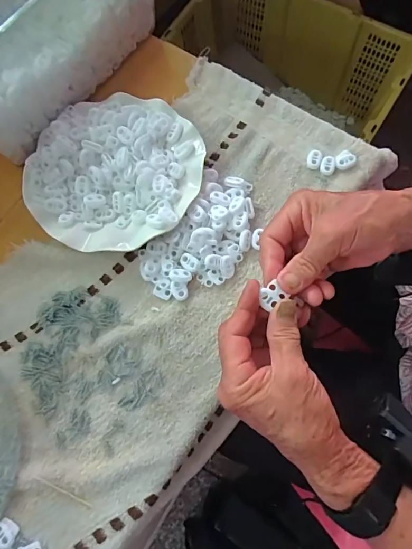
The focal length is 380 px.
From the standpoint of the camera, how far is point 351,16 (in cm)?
80.2

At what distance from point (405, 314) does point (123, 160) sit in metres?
0.350

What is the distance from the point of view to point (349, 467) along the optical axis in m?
0.271

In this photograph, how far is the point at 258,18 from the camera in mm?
917

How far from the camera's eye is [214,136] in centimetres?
43.1

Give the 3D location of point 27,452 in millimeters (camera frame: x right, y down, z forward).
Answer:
(-160, 159, 344)

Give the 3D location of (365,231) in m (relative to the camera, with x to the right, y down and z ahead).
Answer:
(0.120, -0.032, 0.289)

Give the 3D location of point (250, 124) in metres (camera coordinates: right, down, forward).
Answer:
(0.050, -0.169, 0.434)

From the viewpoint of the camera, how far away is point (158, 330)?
372 mm

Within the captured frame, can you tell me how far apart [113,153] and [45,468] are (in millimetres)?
310

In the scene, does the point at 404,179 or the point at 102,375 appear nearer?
the point at 102,375

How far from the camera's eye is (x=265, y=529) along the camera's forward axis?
0.744m

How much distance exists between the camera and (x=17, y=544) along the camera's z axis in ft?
1.063

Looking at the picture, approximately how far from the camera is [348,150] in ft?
1.356

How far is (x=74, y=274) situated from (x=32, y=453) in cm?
16.8

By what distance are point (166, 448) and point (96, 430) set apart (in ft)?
0.217

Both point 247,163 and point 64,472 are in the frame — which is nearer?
point 64,472

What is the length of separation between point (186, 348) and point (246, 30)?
2.968ft

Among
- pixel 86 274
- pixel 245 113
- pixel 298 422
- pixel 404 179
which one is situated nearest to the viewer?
pixel 298 422

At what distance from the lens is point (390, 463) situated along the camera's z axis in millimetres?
281

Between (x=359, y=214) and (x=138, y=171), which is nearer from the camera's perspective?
(x=359, y=214)

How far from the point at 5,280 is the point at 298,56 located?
0.876m

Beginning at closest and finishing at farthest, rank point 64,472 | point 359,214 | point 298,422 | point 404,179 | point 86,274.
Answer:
point 298,422, point 359,214, point 64,472, point 86,274, point 404,179
